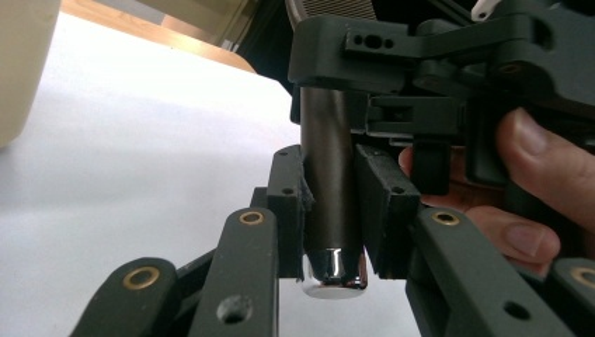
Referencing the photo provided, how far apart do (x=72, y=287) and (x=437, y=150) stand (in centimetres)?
17.8

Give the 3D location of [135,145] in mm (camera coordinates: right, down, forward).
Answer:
(-112, -16, 209)

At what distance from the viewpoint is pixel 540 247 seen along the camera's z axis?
0.113 metres

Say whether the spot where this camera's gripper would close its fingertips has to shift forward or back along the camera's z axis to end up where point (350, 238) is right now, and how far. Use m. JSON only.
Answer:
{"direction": "back", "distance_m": 0.025}

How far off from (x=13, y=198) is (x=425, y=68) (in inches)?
7.01

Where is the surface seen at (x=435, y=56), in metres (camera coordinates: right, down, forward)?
(0.039, -0.032, 0.086)

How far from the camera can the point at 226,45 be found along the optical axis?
1764 mm

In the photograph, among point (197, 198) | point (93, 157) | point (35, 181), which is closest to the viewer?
point (35, 181)

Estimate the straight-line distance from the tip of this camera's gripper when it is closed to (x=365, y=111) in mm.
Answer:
62

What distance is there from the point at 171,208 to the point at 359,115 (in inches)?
4.96

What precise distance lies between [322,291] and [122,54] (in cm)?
29.5

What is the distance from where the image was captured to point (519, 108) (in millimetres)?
109

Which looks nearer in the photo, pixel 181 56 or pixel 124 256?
pixel 124 256

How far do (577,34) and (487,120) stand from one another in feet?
0.112

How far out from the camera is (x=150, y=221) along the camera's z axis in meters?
0.173

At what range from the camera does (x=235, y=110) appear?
333mm

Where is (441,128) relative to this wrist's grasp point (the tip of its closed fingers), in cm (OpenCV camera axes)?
(6.1, -2.2, 3.7)

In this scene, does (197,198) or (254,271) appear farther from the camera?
(197,198)

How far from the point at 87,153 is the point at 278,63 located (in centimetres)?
126.2

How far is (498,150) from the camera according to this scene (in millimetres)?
113

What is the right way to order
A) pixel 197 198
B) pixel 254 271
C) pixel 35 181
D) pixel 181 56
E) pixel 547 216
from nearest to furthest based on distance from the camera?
1. pixel 254 271
2. pixel 547 216
3. pixel 35 181
4. pixel 197 198
5. pixel 181 56

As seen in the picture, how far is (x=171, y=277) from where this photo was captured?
5.7 centimetres

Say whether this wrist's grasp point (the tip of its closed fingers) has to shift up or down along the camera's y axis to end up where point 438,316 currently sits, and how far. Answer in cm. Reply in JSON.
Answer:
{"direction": "down", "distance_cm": 3.0}

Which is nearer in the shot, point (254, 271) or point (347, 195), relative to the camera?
point (254, 271)

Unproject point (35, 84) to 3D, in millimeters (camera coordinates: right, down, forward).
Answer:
(-116, -37, 133)

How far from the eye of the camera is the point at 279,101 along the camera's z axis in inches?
16.94

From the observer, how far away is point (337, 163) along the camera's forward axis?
0.311 ft
